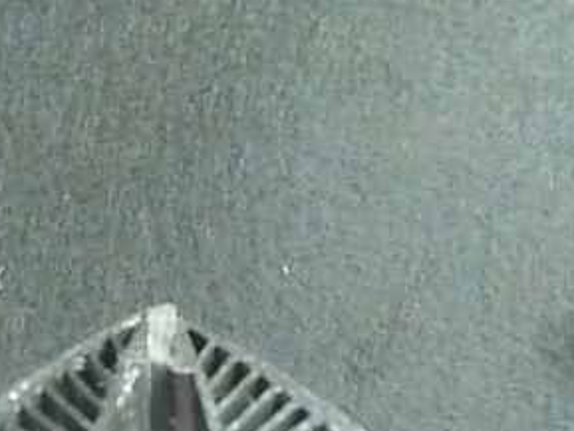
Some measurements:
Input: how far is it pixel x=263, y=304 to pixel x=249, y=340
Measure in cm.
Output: 0.8 cm
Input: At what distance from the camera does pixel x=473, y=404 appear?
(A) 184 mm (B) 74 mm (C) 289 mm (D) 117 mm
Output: A
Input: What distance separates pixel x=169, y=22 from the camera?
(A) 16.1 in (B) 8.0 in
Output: B
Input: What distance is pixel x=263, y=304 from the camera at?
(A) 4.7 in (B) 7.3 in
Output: B
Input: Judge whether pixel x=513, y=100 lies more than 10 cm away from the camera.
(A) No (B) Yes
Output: B
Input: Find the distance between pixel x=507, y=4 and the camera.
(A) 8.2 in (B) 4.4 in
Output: A
